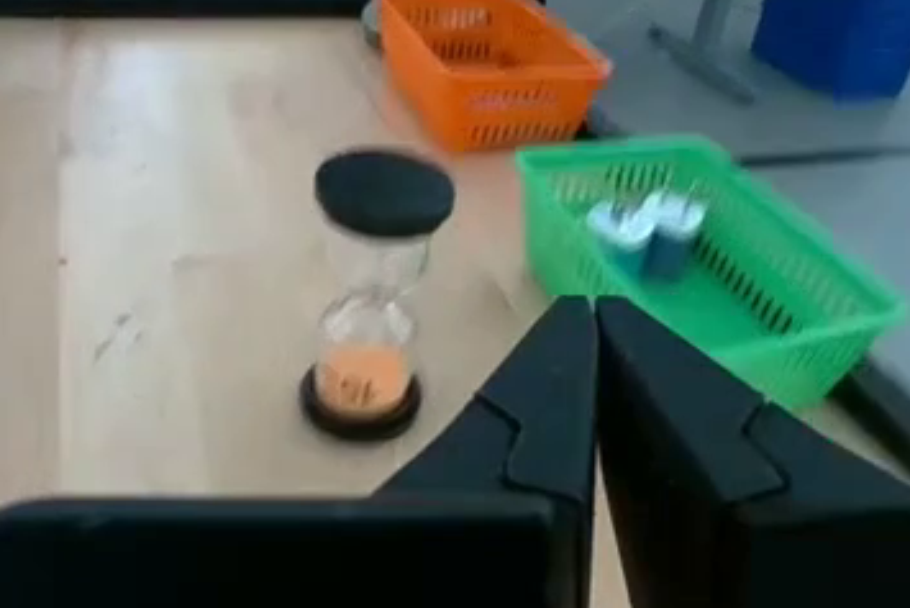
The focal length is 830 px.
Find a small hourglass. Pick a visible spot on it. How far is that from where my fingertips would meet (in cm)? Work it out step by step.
Where the fingertips would meet: pixel (587, 330), depth ≈ 10.9 cm
Small hourglass: pixel (383, 191), depth ≈ 27.3 cm
Forward = object depth - fingertip depth = 27.3 - 10.9 = 16.4 cm
Right of the fingertips ≈ -5.1 cm
Down from the fingertips ≈ -1.8 cm
Distance = sqrt(forward^2 + right^2 + down^2) = sqrt(16.4^2 + (-5.1)^2 + (-1.8)^2) = 17.3 cm
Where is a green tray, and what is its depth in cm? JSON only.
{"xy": [775, 306], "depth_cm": 39.8}
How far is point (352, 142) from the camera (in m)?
0.518
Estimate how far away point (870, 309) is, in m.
0.350
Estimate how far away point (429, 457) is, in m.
0.064
